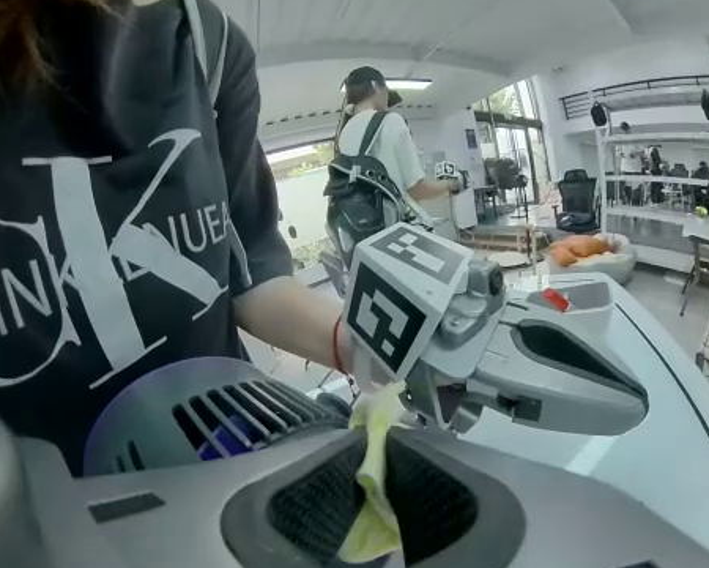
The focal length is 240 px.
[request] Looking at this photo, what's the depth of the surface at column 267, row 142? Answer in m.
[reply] approximately 3.86 m
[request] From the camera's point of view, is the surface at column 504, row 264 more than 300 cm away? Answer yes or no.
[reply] no
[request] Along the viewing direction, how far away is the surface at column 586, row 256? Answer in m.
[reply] approximately 1.73 m
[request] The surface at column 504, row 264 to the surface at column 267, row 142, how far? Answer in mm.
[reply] approximately 4197 mm
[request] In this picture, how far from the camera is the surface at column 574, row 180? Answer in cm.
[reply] approximately 230 cm
